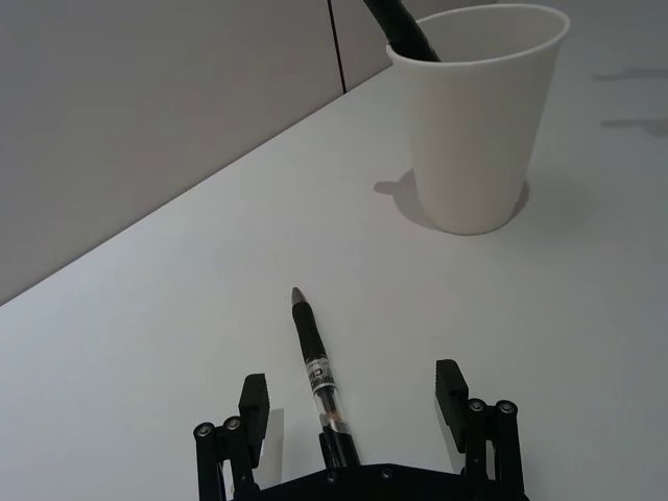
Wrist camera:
What's the range from the camera to the pen @ [315, 363], in m?
Answer: Approximately 0.219 m
Tell me which of the surface at [364, 128] and the surface at [103, 346] sits nearer to the lens.
Answer: The surface at [103, 346]
How far back from the lens is the surface at [387, 302], in m?
Answer: Approximately 0.252 m
which one closer to camera, the surface at [650, 368] or the surface at [527, 247]?
Answer: The surface at [650, 368]
Please tell me the depth of the surface at [413, 72] as seen from the camera. Report lengths in m.
Answer: Approximately 0.203 m
Need depth of the surface at [621, 300] from the camera. Report lengths in m.
Answer: Approximately 0.228 m
